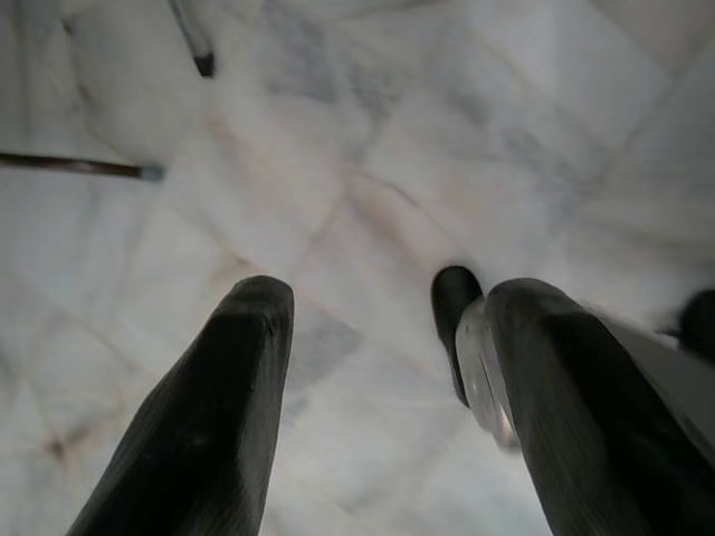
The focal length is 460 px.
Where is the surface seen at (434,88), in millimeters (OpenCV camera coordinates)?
(96, -244, 619)

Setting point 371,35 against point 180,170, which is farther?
point 180,170

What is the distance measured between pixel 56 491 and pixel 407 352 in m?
0.725

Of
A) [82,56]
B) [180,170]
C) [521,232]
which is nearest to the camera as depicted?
[521,232]

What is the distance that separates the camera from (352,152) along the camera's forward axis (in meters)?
0.645

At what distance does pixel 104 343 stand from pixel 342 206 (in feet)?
1.690

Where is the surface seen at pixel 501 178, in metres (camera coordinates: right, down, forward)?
(0.183, -0.120, 0.607)

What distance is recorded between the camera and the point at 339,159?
0.650 meters

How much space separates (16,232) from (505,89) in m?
0.904

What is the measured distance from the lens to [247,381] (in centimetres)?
6.2

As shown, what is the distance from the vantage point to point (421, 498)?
64.7 centimetres

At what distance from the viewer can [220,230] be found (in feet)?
2.310

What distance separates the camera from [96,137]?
32.53 inches

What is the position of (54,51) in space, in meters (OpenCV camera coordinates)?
(-0.581, -0.406, 0.849)

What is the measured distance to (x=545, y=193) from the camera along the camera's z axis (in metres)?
0.596

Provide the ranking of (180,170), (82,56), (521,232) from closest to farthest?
(521,232), (180,170), (82,56)

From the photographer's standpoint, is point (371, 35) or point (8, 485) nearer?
point (371, 35)

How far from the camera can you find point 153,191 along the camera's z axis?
2.525ft

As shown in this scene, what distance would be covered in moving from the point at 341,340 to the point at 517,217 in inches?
11.74

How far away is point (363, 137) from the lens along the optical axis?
2.104 ft

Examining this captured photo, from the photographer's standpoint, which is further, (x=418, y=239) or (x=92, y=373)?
(x=92, y=373)

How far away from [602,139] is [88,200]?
84.4cm

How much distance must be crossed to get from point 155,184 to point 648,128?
73.9 centimetres
